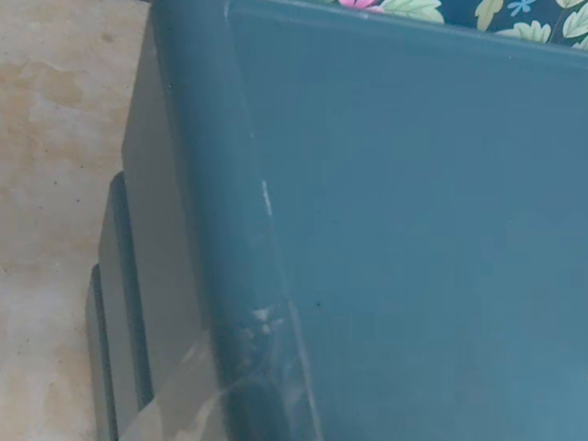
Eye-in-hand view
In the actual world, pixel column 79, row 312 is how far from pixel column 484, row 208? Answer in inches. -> It's about 9 inches.
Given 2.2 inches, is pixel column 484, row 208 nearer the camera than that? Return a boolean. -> false
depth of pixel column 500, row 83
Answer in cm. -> It's roughly 16 centimeters from the lens.
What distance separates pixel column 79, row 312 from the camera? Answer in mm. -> 299 millimeters or so.
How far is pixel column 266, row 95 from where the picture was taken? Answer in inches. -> It's about 5 inches away.
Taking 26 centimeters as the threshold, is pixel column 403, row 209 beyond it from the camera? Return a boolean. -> false
